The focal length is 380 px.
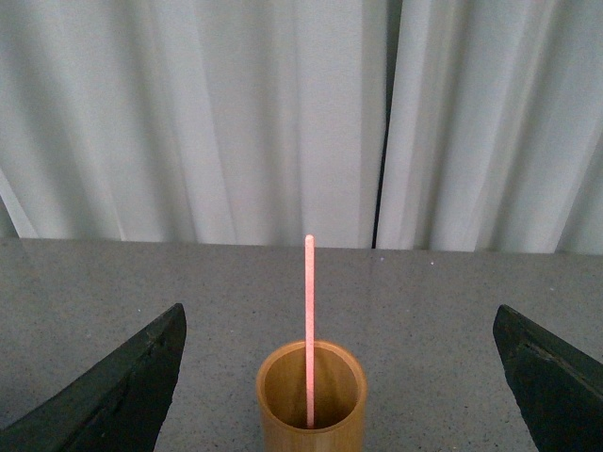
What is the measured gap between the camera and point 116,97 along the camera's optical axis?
55.4 cm

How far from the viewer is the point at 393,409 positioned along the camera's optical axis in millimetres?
388

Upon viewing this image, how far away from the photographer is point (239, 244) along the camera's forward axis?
0.68 m

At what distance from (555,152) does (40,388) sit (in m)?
0.75

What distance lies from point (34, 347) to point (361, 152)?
1.687 feet

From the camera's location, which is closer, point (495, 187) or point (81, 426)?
point (81, 426)

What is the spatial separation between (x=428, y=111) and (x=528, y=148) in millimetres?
182

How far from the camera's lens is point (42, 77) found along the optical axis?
1.922ft

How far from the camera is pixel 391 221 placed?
24.95 inches

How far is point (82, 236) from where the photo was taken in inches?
28.48

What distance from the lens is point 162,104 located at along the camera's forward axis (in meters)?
0.59

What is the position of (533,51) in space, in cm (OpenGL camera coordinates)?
(30.8, 23.9, -49.3)

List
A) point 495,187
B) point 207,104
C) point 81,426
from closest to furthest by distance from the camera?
point 81,426 → point 207,104 → point 495,187

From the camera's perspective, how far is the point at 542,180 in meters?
0.59

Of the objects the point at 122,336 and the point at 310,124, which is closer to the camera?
the point at 122,336

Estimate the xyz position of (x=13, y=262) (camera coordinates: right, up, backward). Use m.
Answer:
(-0.491, -0.054, -0.633)

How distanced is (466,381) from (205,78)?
1.652 ft
